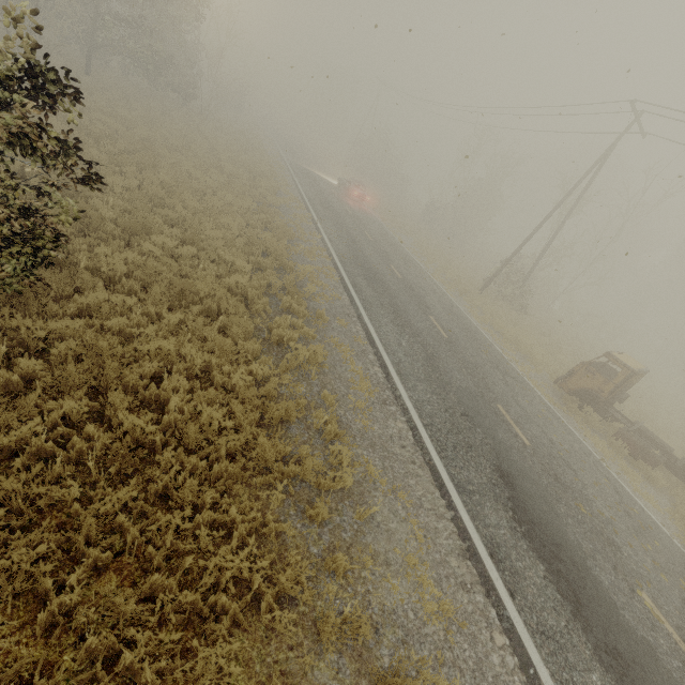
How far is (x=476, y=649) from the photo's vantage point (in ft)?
15.8

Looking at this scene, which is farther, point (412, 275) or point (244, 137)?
point (244, 137)

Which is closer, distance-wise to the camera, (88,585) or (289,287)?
(88,585)

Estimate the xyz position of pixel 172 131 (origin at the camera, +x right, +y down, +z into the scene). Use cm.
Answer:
(-1000, -1246, 2019)

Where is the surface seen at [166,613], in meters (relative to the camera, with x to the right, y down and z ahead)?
(-1.93, 2.97, 3.75)

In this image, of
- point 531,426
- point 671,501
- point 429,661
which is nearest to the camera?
point 429,661

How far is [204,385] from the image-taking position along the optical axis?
21.9 ft

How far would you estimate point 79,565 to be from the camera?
3836 mm

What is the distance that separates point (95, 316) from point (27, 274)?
1.65 m

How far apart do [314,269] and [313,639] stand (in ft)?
37.8

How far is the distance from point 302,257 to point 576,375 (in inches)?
476

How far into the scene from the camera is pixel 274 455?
209 inches

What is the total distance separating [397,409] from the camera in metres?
8.49

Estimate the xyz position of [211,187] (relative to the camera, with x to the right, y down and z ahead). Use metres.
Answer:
(-5.98, -7.05, 15.61)

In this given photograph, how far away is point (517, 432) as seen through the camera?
31.8ft

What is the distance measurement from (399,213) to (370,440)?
111 ft

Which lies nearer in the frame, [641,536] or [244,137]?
[641,536]

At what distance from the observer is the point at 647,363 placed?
2945 centimetres

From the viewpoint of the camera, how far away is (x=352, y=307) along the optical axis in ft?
39.9

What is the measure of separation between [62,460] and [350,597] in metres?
4.21

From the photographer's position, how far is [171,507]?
15.5ft

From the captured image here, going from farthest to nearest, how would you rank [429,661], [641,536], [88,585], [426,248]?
[426,248] → [641,536] → [429,661] → [88,585]
